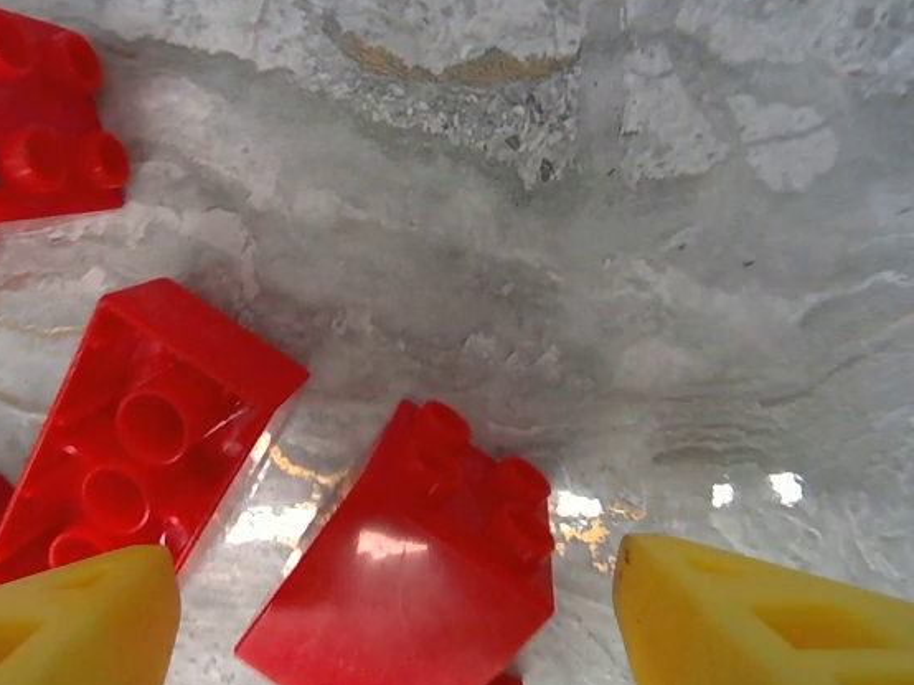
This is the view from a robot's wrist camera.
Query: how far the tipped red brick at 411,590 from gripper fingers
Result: 0.6 cm
